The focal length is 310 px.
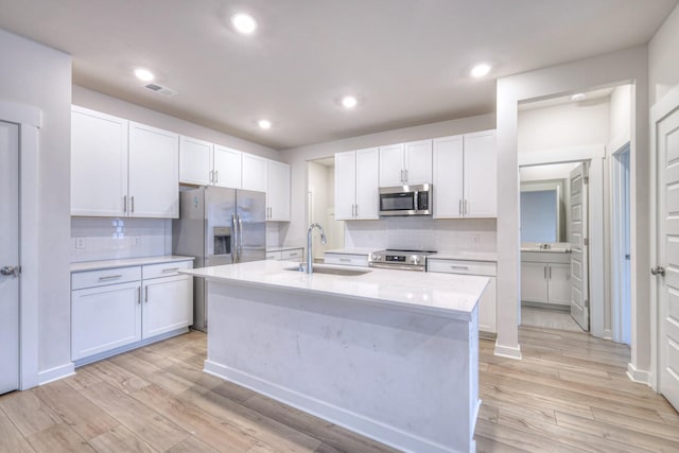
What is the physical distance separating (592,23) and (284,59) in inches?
89.7

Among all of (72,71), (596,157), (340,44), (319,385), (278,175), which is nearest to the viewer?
(319,385)

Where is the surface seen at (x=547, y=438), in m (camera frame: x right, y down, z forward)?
(1.21, 1.23, 1.78)

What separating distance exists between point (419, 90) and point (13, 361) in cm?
415

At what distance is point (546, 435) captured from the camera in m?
1.81

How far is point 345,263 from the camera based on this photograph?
4.23m

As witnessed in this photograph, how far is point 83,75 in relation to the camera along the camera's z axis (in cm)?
288

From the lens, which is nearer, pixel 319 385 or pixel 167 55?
pixel 319 385

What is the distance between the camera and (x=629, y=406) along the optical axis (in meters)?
2.09

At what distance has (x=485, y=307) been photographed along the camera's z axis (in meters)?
3.30

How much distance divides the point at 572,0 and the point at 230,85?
110 inches

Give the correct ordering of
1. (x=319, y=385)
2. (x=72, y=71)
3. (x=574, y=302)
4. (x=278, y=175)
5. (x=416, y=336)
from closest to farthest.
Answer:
(x=416, y=336) → (x=319, y=385) → (x=72, y=71) → (x=574, y=302) → (x=278, y=175)

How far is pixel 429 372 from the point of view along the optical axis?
64.1 inches

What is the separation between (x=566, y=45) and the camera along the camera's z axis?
2.39m

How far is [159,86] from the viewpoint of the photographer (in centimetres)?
306

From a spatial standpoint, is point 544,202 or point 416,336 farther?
point 544,202

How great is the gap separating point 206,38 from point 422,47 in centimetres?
166

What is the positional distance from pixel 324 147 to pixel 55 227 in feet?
11.8

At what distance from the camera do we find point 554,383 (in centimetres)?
242

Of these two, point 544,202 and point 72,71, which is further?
point 544,202

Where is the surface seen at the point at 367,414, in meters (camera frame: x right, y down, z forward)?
(0.17, 1.12, 1.82)

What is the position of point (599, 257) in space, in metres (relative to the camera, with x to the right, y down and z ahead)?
(2.88, 0.34, 3.38)

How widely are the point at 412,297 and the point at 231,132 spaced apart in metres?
4.02
